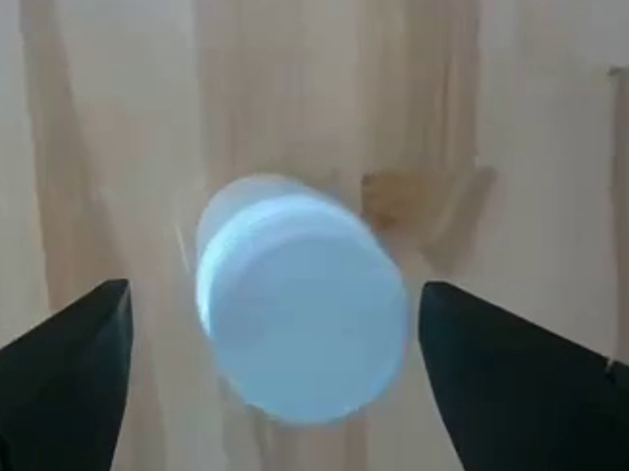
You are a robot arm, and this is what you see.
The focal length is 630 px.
For point (437, 343) and point (162, 252), which is farther from the camera?
point (162, 252)
how far is it point (331, 106) to point (162, 252)
0.067 m
which is deeper point (104, 14) or point (545, 310)
point (545, 310)
Estimate how far point (437, 343) lies from point (104, 14) in the physical scene.
0.129 m
What's the camera's distance to point (331, 106)?
0.189 m
How far from point (545, 241) is point (578, 162)?
0.027 m
Along the viewing direction, how far away is point (578, 162)?
0.212 m
